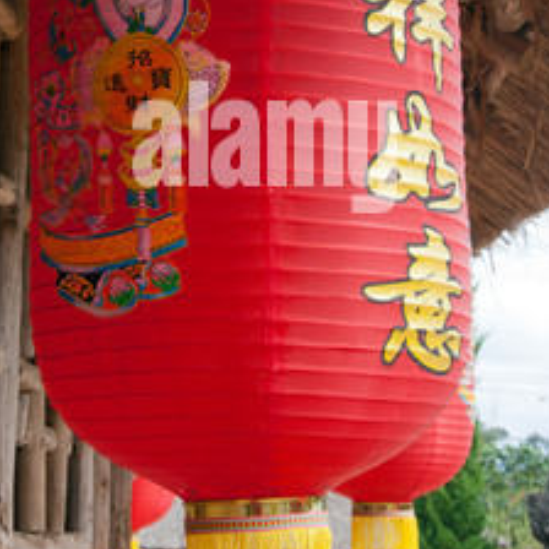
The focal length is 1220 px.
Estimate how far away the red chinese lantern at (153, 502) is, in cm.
644.1
